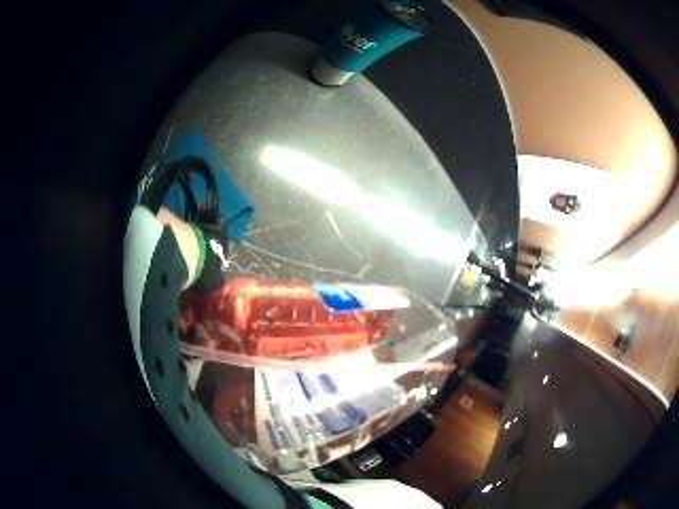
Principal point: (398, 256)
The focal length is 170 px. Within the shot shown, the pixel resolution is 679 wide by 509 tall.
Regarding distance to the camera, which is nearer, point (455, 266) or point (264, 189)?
point (264, 189)

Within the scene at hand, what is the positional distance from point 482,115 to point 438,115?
0.286 ft

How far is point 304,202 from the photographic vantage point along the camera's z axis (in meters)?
0.23

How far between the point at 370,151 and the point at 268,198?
192 millimetres

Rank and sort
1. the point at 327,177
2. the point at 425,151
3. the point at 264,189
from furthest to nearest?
the point at 425,151 → the point at 327,177 → the point at 264,189

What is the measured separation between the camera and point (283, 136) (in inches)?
6.86

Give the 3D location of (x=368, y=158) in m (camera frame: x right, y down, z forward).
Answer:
(-0.054, -0.179, 0.280)

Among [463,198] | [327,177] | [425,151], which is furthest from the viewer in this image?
[463,198]

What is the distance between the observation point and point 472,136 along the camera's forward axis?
0.924 feet

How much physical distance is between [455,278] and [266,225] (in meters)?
0.66

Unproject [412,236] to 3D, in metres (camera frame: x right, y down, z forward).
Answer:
(0.036, -0.050, 0.430)

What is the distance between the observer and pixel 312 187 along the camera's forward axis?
0.24 m

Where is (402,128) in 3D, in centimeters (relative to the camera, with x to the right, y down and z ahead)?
(0.8, -26.7, 29.8)

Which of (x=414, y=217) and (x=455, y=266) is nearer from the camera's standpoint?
(x=414, y=217)

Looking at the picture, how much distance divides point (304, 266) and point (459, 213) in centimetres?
48.9

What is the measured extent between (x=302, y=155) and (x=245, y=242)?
153 mm

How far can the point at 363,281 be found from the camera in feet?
1.22

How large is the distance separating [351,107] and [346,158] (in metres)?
0.10

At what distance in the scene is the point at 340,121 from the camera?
21.9 centimetres

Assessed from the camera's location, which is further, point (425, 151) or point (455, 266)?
point (455, 266)

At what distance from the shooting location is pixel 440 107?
0.24 metres

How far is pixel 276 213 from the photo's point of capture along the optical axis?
0.21m

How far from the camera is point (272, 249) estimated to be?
0.734 ft
